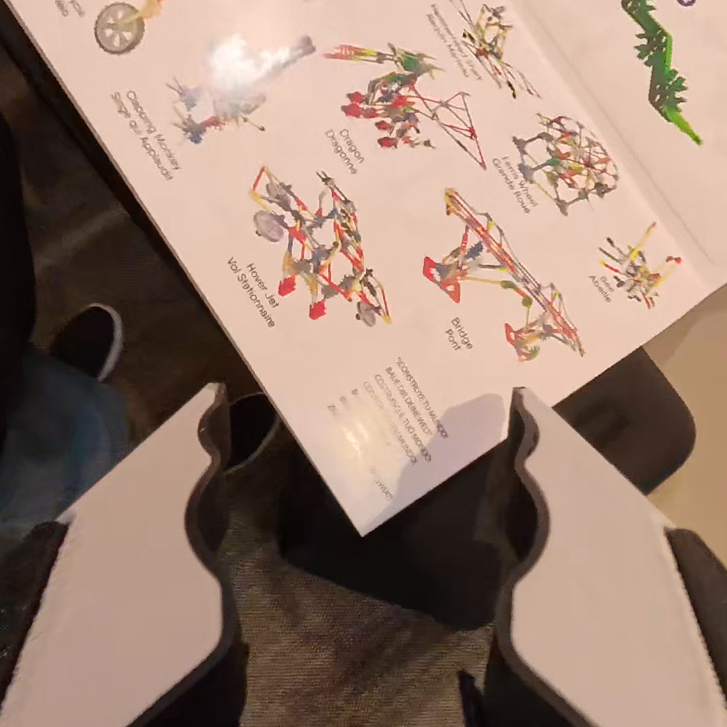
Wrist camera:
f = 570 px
Q1. Estimate the true distance between the spot at (x=125, y=194) and the spot at (x=252, y=585). I need it in centimetres. Number only.
A1. 95.0

Q2. Can you tell how far the spot at (x=443, y=132) is from the camera? I need it in centimetres. Number only.
A2. 18.8

Q3. what depth is the spot at (x=209, y=535) at
I need it in centimetres. Number only.
A3. 9.0

Q4. Where along the depth axis is the spot at (x=252, y=585), counting from the camera? I need it in centimetres. Number only.
A4. 102.4

Q5. what is distance of the spot at (x=49, y=401) to the camera
I need it in centimetres. Number only.
A5. 42.9

Q6. Compute the depth of the spot at (x=125, y=194) in camera coordinates. I need it in centimetres. Number only.
A6. 21.3

Q7. What's the depth of the spot at (x=714, y=292) in this frame? I need it in centimetres. Number only.
A7. 20.3

